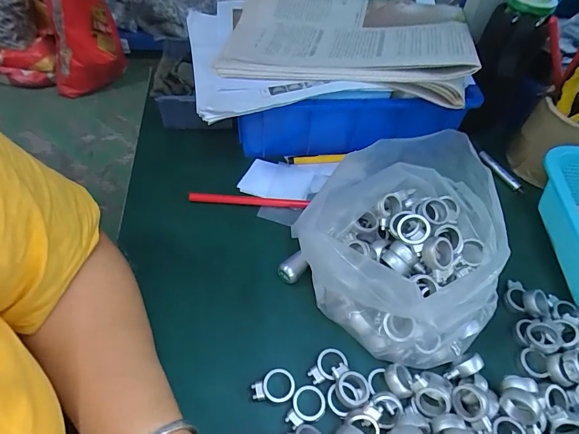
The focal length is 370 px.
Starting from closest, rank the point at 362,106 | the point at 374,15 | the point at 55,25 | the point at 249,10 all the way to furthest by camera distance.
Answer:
the point at 362,106 < the point at 374,15 < the point at 249,10 < the point at 55,25

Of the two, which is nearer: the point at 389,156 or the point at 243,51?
the point at 389,156

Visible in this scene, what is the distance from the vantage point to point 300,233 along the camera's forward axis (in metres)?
0.333

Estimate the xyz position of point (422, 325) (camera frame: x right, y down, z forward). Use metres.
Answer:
(0.103, 0.084, 0.289)

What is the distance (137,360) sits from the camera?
10.14 inches

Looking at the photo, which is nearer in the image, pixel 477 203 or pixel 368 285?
pixel 368 285

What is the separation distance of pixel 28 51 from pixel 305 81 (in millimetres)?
2253

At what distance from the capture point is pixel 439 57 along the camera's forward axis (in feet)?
1.224

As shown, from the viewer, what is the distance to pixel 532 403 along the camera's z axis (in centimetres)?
27.7

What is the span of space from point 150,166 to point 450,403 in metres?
0.394

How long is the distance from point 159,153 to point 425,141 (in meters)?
0.319

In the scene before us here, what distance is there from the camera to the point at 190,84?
0.476 metres

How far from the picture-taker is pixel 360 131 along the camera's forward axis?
44.4 cm

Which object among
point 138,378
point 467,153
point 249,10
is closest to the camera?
point 138,378

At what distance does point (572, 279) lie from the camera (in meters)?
0.361

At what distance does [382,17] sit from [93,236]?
42.2 cm

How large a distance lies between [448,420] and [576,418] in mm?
100

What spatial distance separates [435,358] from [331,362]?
0.086 m

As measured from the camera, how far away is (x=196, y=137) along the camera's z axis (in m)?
0.497

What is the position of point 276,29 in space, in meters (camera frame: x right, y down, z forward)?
(-0.016, -0.241, 0.481)

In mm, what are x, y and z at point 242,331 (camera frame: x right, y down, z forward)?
(-43, 105, 342)

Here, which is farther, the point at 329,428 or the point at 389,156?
the point at 389,156

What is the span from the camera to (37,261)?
8.63 inches
